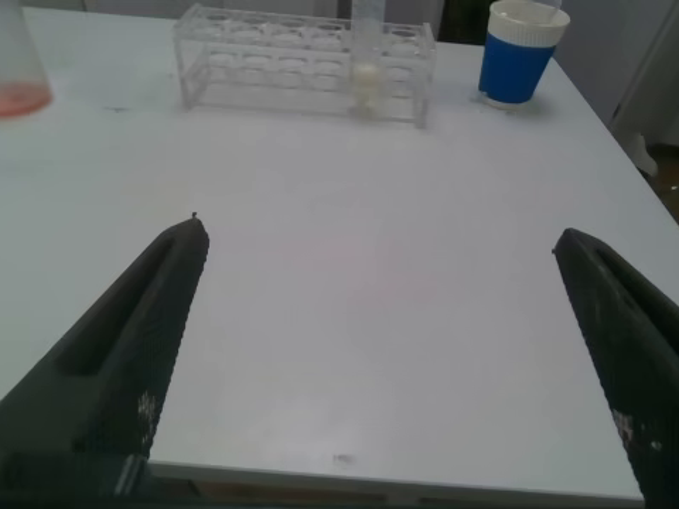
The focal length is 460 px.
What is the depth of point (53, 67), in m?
0.501
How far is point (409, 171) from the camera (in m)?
0.393
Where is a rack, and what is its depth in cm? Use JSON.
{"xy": [290, 51], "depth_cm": 43.6}
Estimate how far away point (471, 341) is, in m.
0.272
